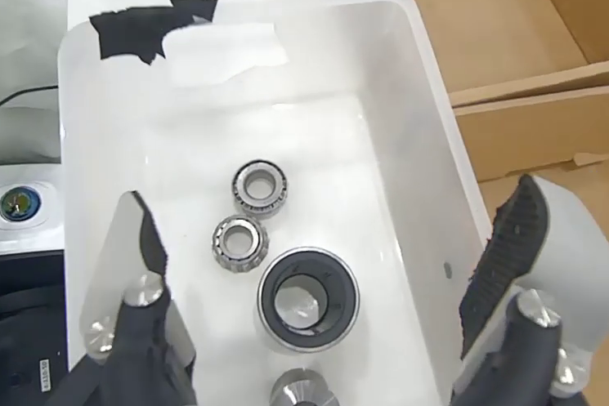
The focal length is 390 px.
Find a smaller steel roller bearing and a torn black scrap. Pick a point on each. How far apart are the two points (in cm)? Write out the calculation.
Smaller steel roller bearing: pixel (238, 244), depth ~ 25.9 cm
Torn black scrap: pixel (136, 29), depth ~ 20.7 cm
Gap across the image ~ 13.2 cm
Depth gap = 25.9 - 20.7 = 5.2 cm
Distance = sqrt(gap across the image**2 + depth gap**2) = sqrt(13.2**2 + 5.2**2) = 14.2 cm
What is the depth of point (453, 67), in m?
0.32
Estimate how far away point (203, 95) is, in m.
0.28
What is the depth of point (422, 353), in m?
0.25
